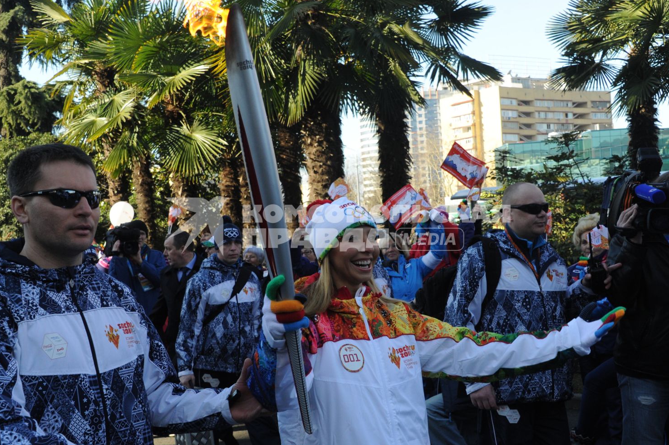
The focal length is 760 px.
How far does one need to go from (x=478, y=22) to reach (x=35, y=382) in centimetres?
1112

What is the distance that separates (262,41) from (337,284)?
27.3 ft

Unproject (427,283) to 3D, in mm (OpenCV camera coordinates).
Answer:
(702, 456, 5722)

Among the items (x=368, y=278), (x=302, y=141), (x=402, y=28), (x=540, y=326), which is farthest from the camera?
(x=302, y=141)

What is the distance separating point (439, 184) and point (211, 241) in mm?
54046

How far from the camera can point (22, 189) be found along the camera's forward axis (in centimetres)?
220

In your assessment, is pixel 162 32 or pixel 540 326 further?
pixel 162 32

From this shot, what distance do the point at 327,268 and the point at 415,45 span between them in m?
8.75

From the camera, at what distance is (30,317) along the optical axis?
2057mm

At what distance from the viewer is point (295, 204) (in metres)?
13.1

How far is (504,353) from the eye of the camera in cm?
293

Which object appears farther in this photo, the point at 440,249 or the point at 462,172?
the point at 462,172

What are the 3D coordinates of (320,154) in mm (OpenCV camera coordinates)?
(-230, -1100, 12258)

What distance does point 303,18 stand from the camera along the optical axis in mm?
11020

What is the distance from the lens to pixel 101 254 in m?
10.3

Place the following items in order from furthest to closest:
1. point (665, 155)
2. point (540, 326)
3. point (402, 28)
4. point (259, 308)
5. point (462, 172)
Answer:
1. point (665, 155)
2. point (402, 28)
3. point (462, 172)
4. point (259, 308)
5. point (540, 326)

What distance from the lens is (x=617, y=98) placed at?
42.5ft

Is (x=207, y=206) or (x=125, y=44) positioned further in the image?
(x=207, y=206)

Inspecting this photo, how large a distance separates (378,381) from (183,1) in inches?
416

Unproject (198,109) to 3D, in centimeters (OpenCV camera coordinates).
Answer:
(-246, -204, 1380)

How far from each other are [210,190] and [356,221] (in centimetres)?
1555

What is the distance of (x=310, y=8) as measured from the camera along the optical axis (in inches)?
426

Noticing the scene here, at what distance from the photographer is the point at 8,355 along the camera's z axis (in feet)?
6.44
